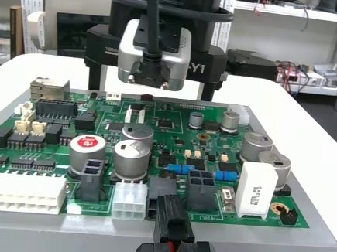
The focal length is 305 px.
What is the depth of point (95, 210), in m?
0.128
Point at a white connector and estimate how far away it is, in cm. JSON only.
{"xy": [31, 193], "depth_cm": 11.9}
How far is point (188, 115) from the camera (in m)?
0.238
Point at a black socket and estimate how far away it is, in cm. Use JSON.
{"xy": [162, 187], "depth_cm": 13.2}
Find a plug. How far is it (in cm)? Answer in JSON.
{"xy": [172, 226], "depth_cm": 10.8}
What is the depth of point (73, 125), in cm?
20.4
